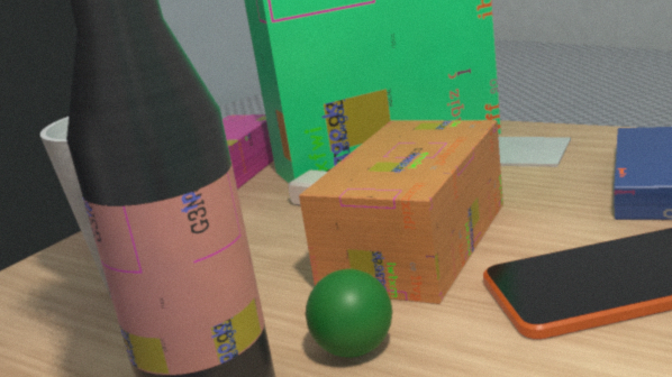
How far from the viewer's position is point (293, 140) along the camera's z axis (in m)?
0.592

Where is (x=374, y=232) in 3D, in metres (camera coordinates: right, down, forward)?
(0.021, 0.024, 0.411)

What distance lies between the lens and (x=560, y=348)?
0.357 m

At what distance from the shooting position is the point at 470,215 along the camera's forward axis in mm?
453

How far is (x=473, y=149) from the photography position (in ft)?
1.491

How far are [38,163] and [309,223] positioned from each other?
2.073 feet

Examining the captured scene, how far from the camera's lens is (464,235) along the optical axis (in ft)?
1.459

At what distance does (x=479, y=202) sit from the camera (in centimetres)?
46.9

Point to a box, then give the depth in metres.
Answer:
(407, 205), 0.396 metres

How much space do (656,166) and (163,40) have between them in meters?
0.338

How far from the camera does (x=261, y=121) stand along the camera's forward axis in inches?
26.37

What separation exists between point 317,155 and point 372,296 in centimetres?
25.7

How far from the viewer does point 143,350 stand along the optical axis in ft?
1.033

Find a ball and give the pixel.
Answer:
[348, 313]

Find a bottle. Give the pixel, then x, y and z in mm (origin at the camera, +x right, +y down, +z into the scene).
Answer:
[161, 195], at (-65, 3, 287)

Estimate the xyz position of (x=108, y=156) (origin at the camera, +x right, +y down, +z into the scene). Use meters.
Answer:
(-0.082, -0.012, 0.282)

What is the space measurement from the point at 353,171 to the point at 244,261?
0.141 m

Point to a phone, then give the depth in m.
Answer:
(632,277), 0.391 m
